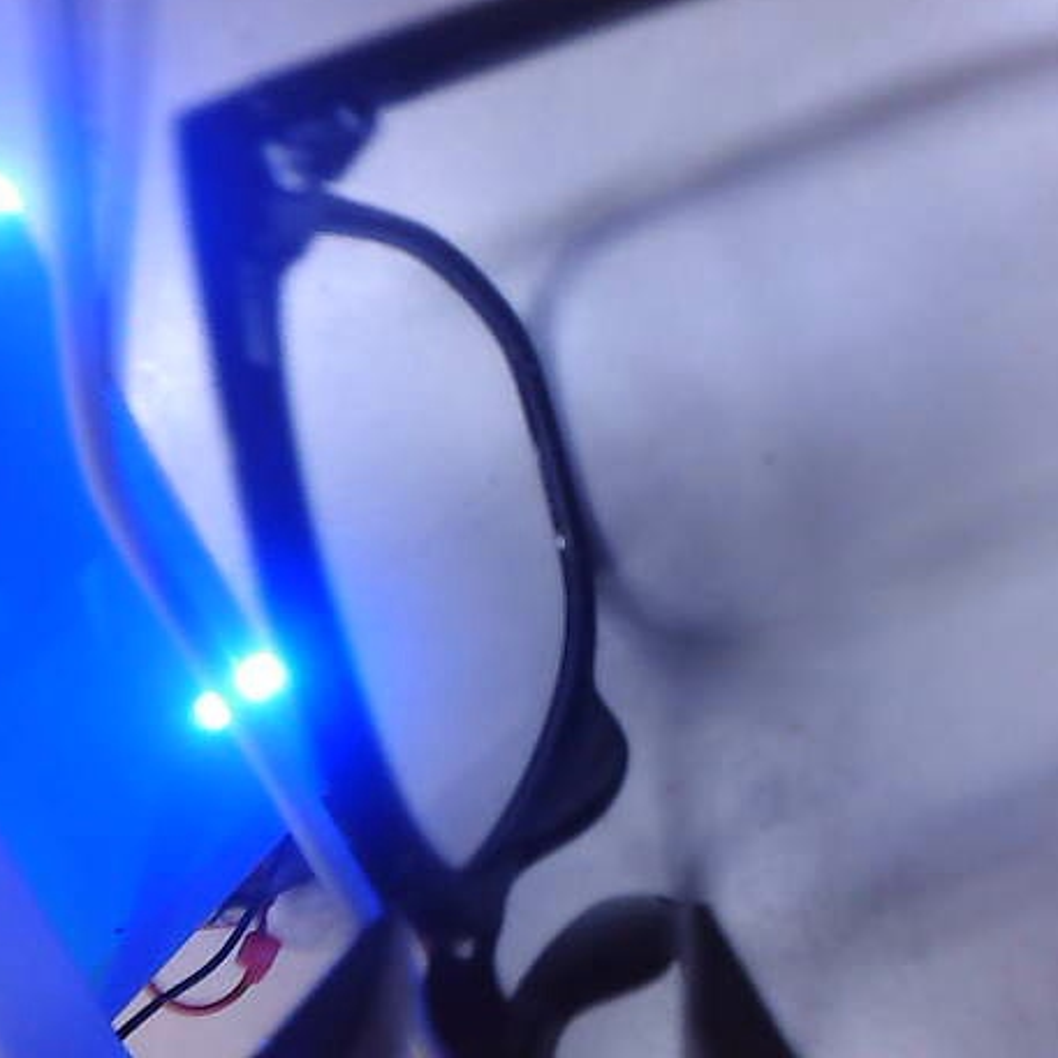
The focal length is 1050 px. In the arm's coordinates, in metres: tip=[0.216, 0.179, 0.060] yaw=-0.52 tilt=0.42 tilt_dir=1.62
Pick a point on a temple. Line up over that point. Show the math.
Temple: pixel (563, 3)
Going straight down, the gripper lands at: (644, 741)
Offset right in the picture ≈ -0.010 m
Offset up in the picture ≈ 0.085 m
Picture right, in the arm's axes = (cos(yaw), sin(yaw)) = (cos(-0.52), sin(-0.52)) = (0.868, -0.497)
Picture up, in the arm's axes = (-sin(yaw), cos(yaw)) = (0.497, 0.868)
Move = offset right * picture right + offset up * picture up = -0.010 * (0.868, -0.497) + 0.085 * (0.497, 0.868) = (0.034, 0.079) m
Goal = tip + move = (0.216, 0.179) + (0.034, 0.079) = (0.250, 0.258) m
Distance to move = sqrt(0.034^2 + 0.079^2) = 0.086 m
Lined up before moving (within 0.02 m)? 0.086 >= 0.02, so no
